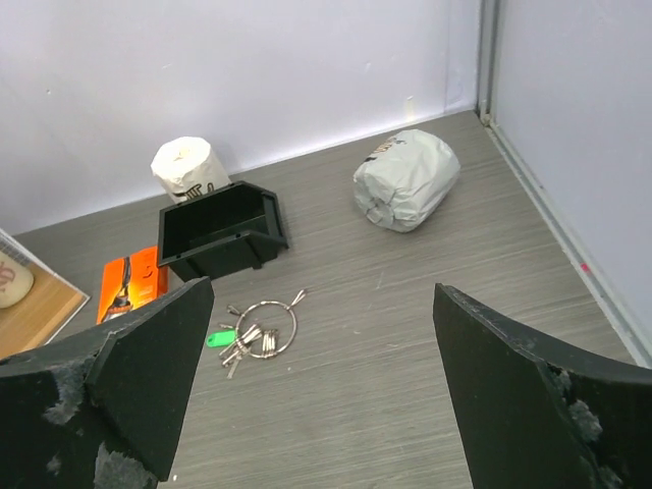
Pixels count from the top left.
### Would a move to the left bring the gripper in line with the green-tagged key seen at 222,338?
yes

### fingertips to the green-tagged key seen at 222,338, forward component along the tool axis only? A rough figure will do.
Still 17 cm.

